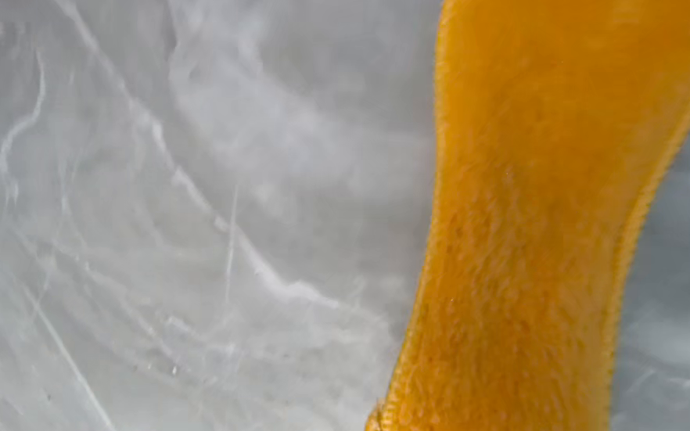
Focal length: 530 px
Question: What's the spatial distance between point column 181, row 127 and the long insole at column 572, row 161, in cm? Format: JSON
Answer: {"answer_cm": 13.0}

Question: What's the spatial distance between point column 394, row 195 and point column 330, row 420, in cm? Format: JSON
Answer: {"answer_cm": 7.2}

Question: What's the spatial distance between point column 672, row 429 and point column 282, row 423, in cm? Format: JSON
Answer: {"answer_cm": 12.3}

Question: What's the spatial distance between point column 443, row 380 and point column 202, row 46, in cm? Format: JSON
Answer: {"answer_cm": 13.3}

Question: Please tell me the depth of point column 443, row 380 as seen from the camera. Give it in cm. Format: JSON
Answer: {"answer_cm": 13.1}

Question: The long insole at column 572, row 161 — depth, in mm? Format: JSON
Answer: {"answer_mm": 146}

